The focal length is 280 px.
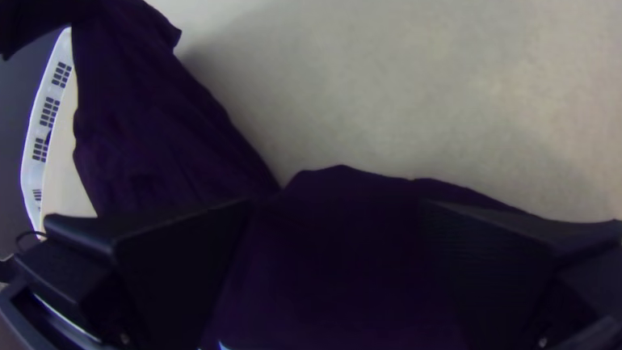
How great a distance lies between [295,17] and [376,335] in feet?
0.827

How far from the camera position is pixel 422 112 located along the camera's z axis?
0.562 ft

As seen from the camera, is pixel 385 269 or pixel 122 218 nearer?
pixel 122 218

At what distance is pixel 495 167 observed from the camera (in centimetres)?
15.2

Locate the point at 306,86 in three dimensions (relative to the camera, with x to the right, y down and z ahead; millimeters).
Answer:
(-4, -66, 202)

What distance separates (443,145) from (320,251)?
10.3cm

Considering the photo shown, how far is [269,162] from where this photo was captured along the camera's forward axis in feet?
0.680

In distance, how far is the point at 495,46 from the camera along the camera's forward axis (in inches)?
6.05

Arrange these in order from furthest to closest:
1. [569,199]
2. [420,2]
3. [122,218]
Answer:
[420,2] → [569,199] → [122,218]

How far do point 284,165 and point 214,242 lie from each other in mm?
122

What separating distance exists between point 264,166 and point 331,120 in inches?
2.30

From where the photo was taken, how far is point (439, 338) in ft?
0.457

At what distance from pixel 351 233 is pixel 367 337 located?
0.232 feet

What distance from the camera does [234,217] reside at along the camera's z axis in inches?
3.85

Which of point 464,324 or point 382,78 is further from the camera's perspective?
point 382,78

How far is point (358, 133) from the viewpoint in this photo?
7.31 inches

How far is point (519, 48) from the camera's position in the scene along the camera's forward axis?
14.6 cm

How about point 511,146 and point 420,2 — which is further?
point 420,2

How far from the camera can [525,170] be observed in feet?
0.471

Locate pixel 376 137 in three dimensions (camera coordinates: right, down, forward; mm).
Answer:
(43, -25, 181)

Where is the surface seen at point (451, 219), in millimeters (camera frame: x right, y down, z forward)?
(44, 15, 80)

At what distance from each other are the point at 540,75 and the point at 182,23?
362mm

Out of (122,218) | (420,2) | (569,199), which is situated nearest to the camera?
(122,218)
